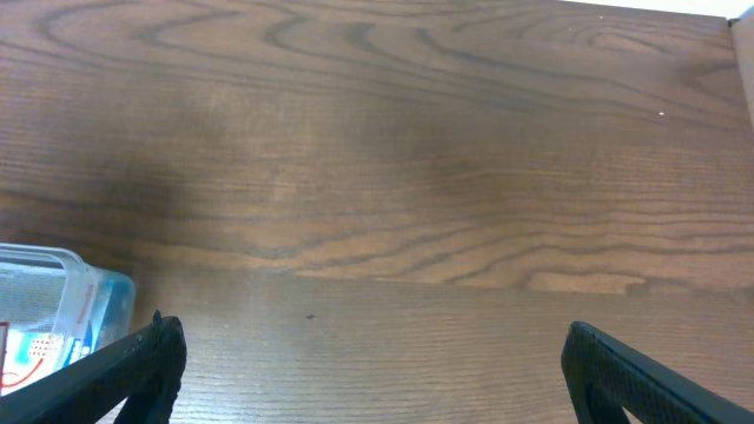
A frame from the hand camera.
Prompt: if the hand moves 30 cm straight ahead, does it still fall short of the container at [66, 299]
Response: No

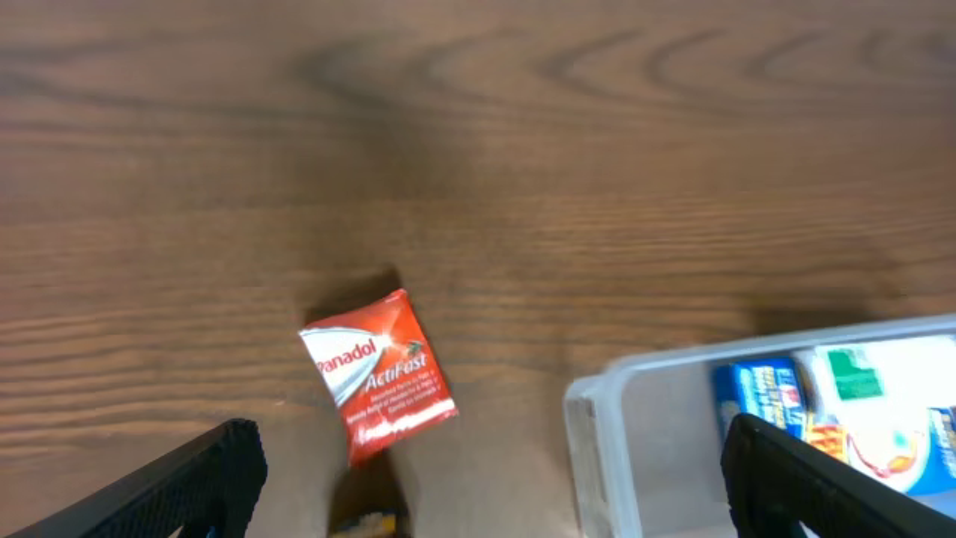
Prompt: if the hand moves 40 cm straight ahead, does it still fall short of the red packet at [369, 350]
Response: No

